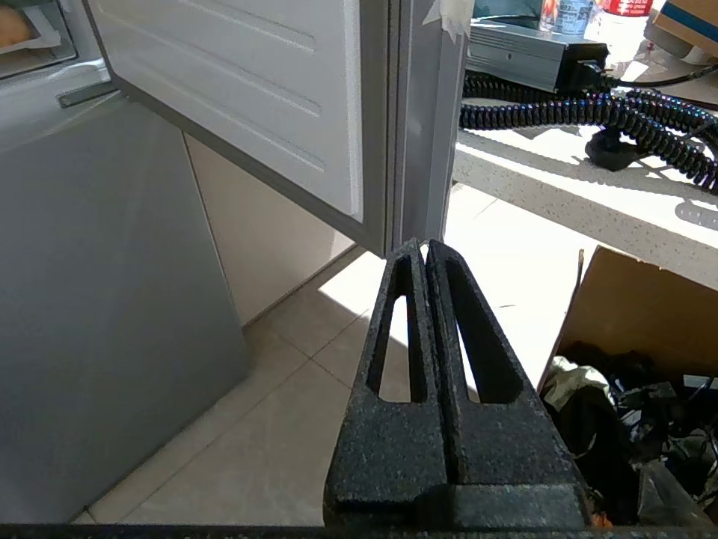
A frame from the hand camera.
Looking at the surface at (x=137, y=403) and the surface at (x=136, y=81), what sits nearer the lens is the surface at (x=136, y=81).
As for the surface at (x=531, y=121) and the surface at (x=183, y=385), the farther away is the surface at (x=183, y=385).
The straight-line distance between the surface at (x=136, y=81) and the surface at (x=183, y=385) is 64.6 cm.
